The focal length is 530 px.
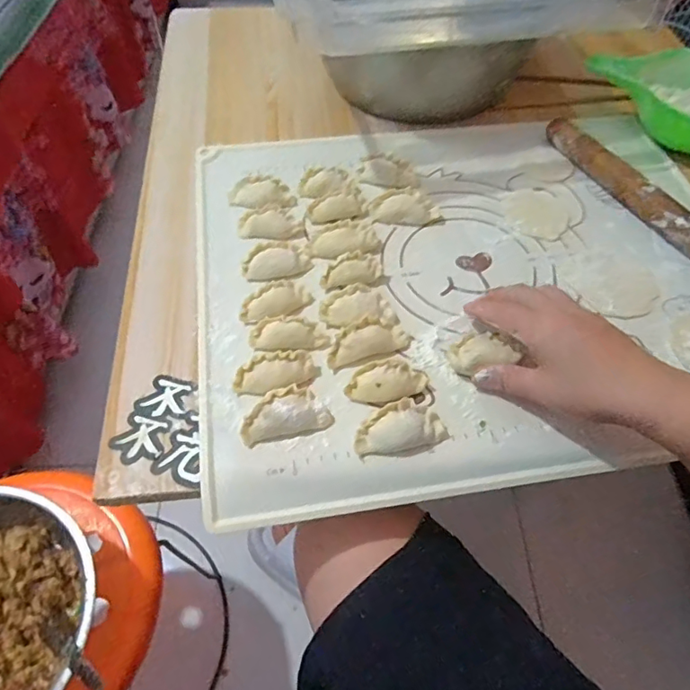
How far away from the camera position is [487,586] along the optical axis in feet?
1.37

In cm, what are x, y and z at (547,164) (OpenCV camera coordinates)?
(21.2, -18.9, 55.6)

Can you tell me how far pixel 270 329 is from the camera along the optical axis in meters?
0.41

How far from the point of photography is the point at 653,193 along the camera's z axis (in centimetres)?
50.3

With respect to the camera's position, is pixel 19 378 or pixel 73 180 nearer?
pixel 19 378

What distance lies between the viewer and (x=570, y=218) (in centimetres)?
51.7

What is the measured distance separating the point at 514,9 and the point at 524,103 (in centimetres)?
14.4

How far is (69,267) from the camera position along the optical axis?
3.250 ft

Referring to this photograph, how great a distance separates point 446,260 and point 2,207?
720mm

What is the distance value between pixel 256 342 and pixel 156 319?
0.09m

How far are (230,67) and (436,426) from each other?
1.752 ft

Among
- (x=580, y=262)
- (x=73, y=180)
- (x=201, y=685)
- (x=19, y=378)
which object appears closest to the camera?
(x=580, y=262)

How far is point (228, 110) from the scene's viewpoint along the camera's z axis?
60.9 cm

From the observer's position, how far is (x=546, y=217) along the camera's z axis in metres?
0.51

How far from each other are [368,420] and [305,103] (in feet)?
1.38

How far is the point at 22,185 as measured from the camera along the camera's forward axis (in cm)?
86.1

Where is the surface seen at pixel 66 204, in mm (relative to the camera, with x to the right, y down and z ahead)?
(-512, -259, 977)

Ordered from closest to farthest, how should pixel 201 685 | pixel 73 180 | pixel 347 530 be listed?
pixel 347 530 → pixel 201 685 → pixel 73 180

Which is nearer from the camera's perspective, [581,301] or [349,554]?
[349,554]

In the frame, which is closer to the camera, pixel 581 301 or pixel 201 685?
pixel 581 301

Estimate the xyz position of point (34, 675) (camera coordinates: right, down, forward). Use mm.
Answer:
(-277, 295, 474)

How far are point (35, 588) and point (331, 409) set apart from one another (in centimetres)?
35.5

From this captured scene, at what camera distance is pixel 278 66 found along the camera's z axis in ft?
2.17
